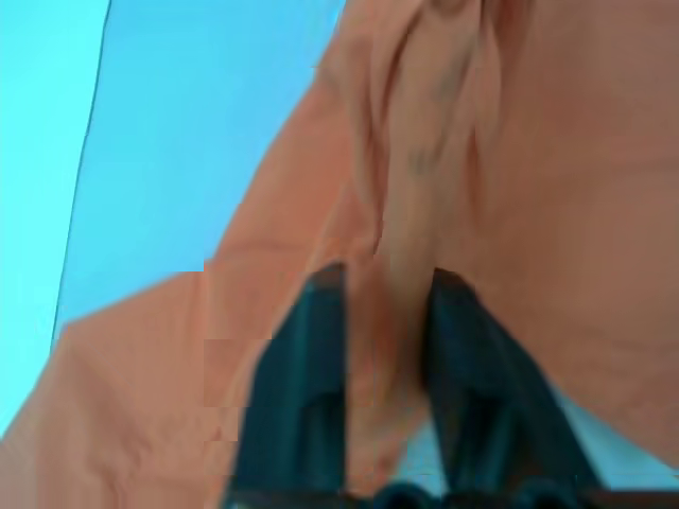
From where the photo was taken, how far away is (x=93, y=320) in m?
0.185

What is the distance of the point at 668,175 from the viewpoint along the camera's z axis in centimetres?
13.5

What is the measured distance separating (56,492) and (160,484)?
47 millimetres

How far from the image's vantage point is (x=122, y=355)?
17.8 centimetres

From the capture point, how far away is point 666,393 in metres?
0.119

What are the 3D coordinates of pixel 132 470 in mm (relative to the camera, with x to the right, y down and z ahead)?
(-81, 86, 165)

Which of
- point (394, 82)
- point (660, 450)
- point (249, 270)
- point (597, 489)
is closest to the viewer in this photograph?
point (597, 489)

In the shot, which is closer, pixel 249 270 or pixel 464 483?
pixel 464 483

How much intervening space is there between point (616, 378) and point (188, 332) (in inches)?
6.02

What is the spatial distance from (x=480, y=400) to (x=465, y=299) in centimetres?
1.8

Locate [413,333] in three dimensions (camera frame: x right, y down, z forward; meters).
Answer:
(0.014, 0.015, 0.080)

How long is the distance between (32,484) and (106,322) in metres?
0.071

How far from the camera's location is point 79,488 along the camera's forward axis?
16.7 cm

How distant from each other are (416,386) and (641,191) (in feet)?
0.353

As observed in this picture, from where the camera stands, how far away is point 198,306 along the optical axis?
0.174 meters

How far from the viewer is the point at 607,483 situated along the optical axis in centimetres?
11.2

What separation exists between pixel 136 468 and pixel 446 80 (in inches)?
6.96

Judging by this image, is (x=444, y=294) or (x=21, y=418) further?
(x=21, y=418)

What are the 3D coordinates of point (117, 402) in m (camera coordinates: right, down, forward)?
(-0.092, 0.062, 0.174)

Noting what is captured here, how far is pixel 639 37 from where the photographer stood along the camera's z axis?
14.1 centimetres

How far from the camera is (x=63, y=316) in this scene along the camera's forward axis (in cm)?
22.9

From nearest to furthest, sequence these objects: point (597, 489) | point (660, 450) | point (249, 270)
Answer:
point (597, 489), point (660, 450), point (249, 270)

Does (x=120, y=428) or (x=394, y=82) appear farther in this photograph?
(x=120, y=428)
